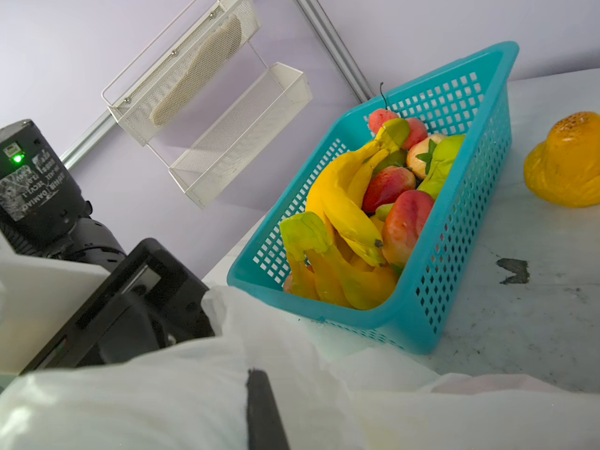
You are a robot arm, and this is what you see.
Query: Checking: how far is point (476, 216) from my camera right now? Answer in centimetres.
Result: 35.5 centimetres
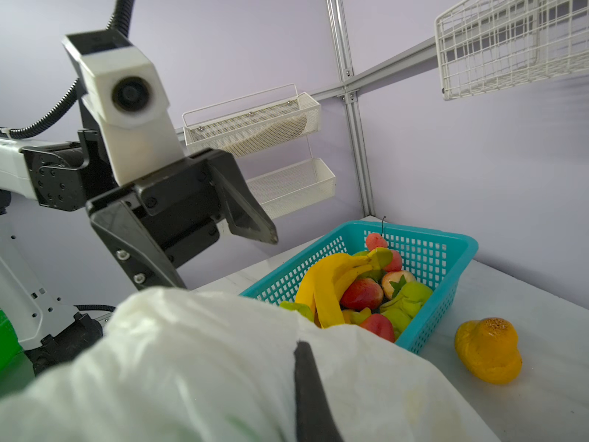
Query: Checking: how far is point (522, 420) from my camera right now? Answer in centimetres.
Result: 27.1 centimetres
